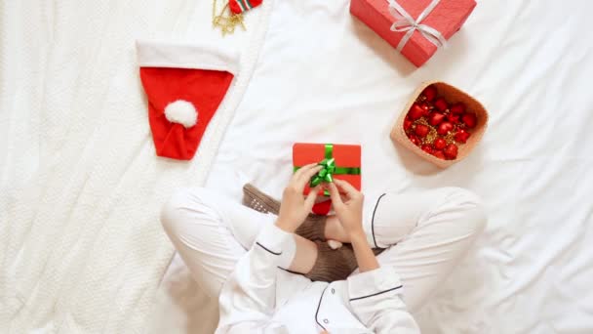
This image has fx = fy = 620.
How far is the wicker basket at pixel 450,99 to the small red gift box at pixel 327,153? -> 1.2 feet.
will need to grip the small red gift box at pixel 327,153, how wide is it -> 0.6 feet.
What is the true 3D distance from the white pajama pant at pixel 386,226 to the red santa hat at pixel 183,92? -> 2.1 feet.
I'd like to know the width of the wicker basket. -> 0.7 feet.
